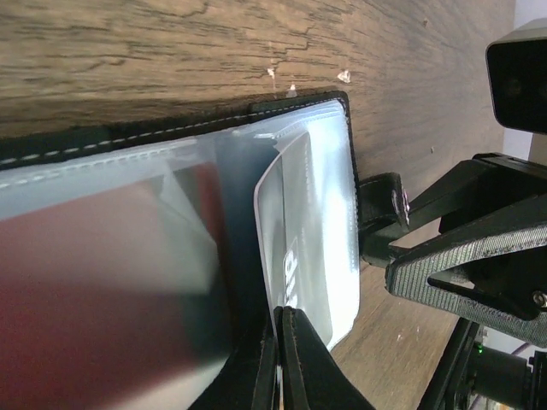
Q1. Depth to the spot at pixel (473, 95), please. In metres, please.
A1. 0.346

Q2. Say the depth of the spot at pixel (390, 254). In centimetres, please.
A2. 15.8

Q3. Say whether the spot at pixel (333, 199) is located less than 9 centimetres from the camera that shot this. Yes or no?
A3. no

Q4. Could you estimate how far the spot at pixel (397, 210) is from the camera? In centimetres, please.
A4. 14.9

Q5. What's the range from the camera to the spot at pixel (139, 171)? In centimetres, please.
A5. 7.0

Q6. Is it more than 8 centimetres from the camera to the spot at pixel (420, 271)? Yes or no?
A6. yes

